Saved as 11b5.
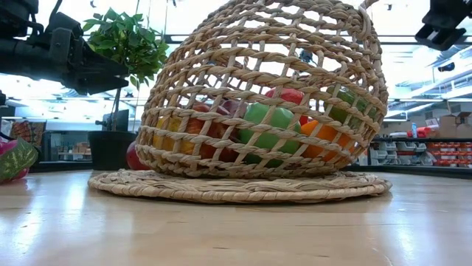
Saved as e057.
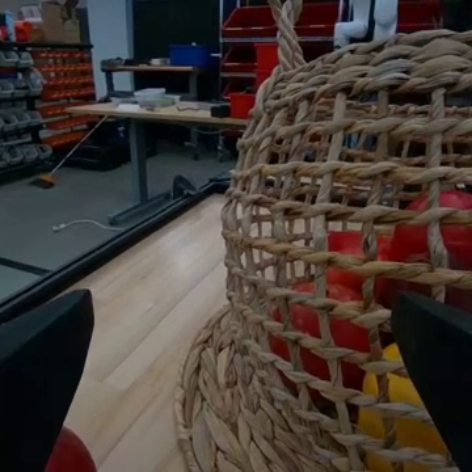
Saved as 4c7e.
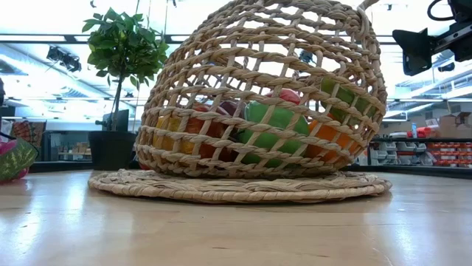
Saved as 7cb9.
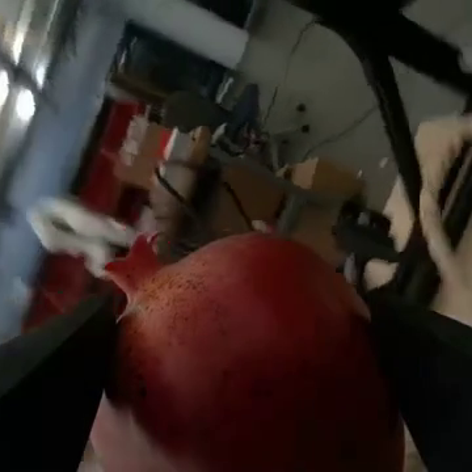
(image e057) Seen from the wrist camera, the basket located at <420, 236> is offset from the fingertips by 3.1 inches to the right.
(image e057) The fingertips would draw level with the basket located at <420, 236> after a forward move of 2.9 inches.
